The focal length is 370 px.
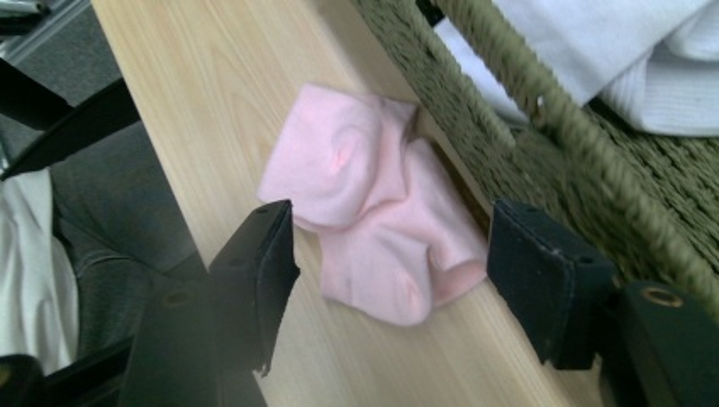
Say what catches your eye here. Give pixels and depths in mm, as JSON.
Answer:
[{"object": "green woven basket", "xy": [551, 134], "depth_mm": 102}]

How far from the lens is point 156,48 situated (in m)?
0.27

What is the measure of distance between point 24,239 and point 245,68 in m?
0.25

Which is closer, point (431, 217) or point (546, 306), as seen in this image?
point (546, 306)

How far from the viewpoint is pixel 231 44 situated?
0.26 metres

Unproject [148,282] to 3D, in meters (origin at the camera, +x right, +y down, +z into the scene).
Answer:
(-0.199, 0.075, 0.346)

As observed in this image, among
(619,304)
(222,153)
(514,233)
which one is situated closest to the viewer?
(619,304)

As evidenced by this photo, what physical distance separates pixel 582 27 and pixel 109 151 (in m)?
0.41

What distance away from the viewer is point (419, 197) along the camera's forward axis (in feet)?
0.71

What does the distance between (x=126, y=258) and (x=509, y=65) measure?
371mm

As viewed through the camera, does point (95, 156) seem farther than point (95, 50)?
No

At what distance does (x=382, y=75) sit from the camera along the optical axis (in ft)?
0.76

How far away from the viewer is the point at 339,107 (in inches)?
9.18

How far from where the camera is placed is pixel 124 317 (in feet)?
1.07

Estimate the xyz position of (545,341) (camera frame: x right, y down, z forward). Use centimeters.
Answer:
(3.9, 2.9, 7.7)

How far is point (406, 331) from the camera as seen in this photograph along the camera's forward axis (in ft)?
0.69

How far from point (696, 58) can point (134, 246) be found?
438 millimetres

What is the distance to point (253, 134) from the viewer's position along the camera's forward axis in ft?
0.80
